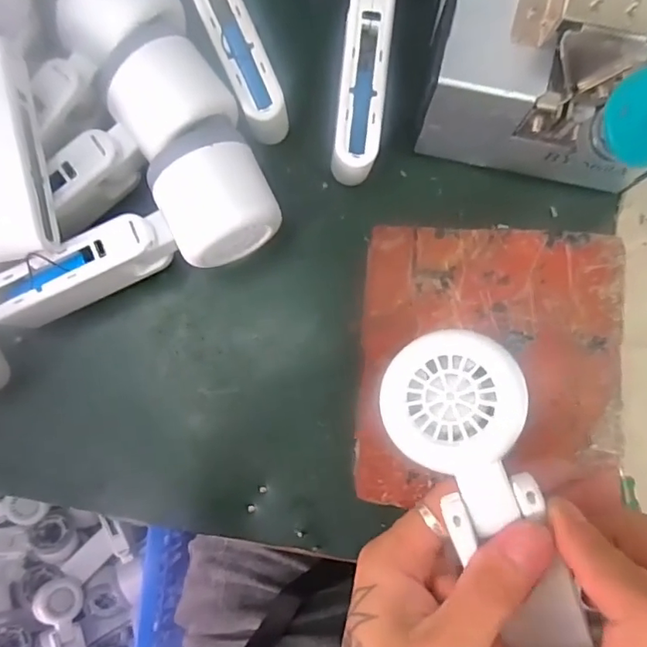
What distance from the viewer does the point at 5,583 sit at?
2.299 ft

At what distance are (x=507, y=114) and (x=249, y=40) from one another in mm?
139

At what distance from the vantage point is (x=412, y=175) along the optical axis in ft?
1.089

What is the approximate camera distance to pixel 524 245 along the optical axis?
28.5 cm

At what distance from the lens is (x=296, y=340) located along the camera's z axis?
324 mm

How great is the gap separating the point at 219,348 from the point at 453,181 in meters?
0.170

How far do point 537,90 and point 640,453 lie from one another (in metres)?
0.206

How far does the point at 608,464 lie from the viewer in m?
0.267

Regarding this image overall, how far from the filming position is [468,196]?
0.331 meters

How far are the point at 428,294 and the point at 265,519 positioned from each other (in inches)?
6.18

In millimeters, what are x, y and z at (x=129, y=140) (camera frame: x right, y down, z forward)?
(-104, -96, 299)

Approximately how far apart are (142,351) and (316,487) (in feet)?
0.425

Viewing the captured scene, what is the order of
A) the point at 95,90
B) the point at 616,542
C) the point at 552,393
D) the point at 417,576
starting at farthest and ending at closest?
the point at 95,90 > the point at 552,393 > the point at 417,576 > the point at 616,542

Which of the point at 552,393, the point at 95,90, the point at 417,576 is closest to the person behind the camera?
the point at 417,576

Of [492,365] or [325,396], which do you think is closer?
[492,365]

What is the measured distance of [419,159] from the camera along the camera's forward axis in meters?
0.331

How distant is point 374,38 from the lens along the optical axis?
0.985ft

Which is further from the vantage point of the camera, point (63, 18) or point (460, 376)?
point (63, 18)

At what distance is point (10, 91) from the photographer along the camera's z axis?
268mm

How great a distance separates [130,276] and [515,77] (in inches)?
8.58

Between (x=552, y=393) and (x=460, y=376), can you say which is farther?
(x=552, y=393)

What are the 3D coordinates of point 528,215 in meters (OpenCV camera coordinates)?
(0.121, -0.062, 0.330)

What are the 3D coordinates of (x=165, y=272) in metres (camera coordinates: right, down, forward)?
(-0.095, -0.028, 0.327)
